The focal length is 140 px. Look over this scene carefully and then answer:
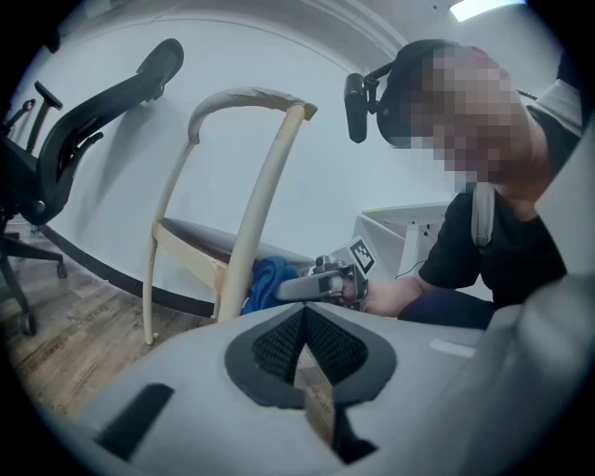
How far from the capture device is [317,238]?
763 mm

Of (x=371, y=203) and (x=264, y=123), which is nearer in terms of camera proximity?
(x=264, y=123)

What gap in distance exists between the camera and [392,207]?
627 mm

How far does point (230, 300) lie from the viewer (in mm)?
154

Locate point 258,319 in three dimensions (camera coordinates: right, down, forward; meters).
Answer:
(-0.028, 0.055, 0.083)

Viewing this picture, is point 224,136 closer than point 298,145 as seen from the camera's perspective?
Yes

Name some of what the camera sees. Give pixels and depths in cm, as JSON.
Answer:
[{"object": "chair", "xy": [200, 244], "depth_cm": 19.0}, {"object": "wall", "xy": [353, 178], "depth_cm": 86.4}]

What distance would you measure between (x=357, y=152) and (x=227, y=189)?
89.1 cm

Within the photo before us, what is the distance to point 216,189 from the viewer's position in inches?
21.79

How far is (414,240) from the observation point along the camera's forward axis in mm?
604

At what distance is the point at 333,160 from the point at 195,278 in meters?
0.98

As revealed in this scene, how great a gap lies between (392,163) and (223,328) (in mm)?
1521

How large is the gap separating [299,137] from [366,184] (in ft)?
1.83

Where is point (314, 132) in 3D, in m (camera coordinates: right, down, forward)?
(0.085, -0.638, 0.738)

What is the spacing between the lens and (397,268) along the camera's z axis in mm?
1110

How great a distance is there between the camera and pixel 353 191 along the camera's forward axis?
86.4 cm

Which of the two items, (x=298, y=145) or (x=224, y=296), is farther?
(x=298, y=145)

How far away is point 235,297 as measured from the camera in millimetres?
156
